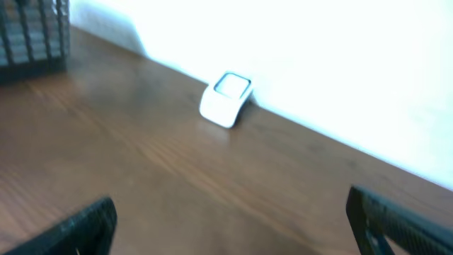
estimated width of the white barcode scanner at x=225, y=96: 8.9 centimetres
the white barcode scanner at x=225, y=96 z distance from camera: 51.0 centimetres
